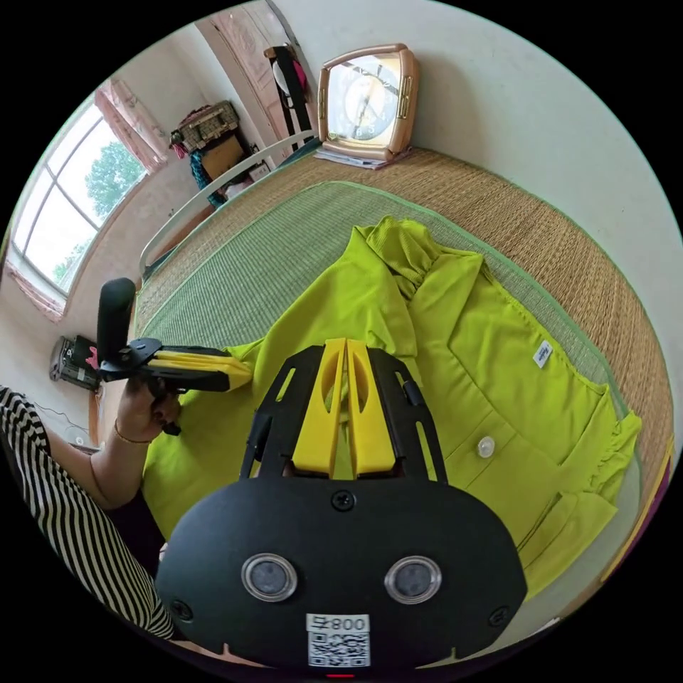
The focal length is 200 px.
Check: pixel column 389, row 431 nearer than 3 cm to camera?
No
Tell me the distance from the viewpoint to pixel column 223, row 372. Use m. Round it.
Roughly 0.19 m.
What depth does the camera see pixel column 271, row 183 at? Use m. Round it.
Roughly 0.45 m from the viewpoint.
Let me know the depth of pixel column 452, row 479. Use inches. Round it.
About 5 in from the camera.
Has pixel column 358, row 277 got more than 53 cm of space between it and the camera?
No
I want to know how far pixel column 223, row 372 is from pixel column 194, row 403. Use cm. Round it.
Close to 10 cm.
